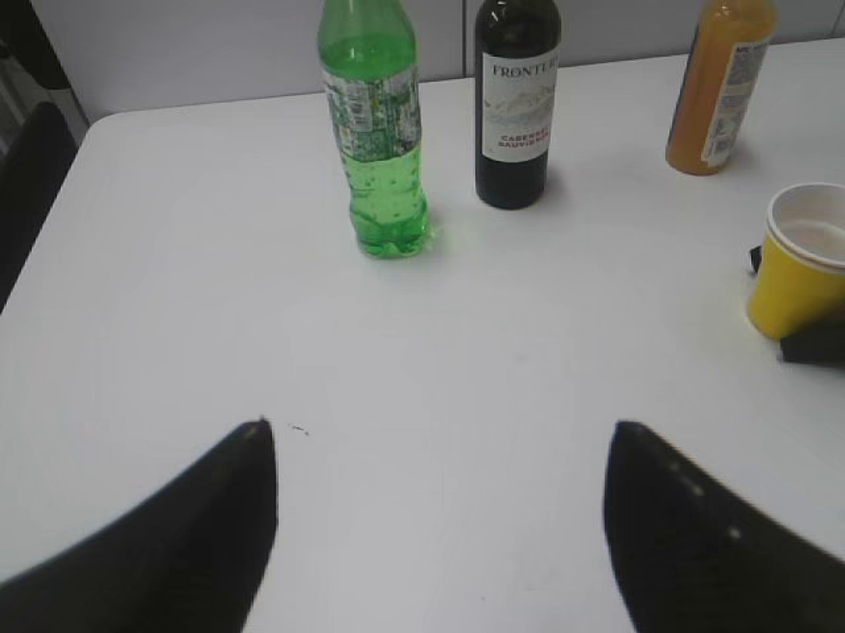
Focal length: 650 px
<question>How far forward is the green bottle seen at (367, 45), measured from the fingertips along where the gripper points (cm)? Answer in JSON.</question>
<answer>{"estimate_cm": 31.1}</answer>
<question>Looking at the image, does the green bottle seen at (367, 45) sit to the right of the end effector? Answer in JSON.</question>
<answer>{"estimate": false}</answer>
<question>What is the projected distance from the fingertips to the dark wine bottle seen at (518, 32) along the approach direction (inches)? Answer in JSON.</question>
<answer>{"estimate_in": 14.0}</answer>
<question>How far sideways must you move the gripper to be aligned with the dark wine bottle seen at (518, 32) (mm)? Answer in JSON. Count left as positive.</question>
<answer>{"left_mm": -55}</answer>
